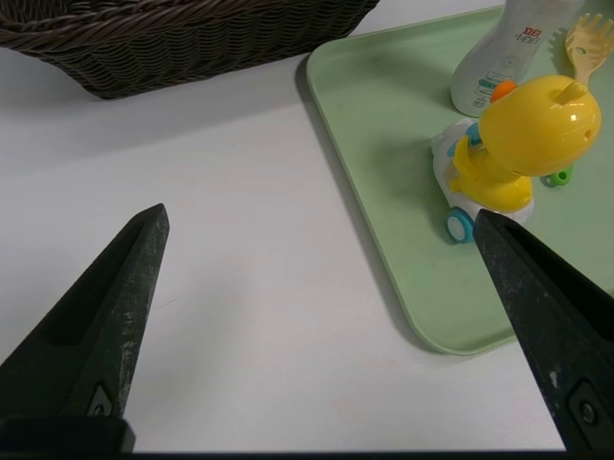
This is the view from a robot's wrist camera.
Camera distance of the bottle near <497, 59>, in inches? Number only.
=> 11.1
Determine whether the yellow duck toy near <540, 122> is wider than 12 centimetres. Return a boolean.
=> False
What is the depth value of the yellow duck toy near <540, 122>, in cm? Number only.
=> 20.3
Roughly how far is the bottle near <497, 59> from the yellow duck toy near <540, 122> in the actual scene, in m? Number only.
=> 0.104
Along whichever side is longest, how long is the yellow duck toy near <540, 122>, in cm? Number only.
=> 8.7
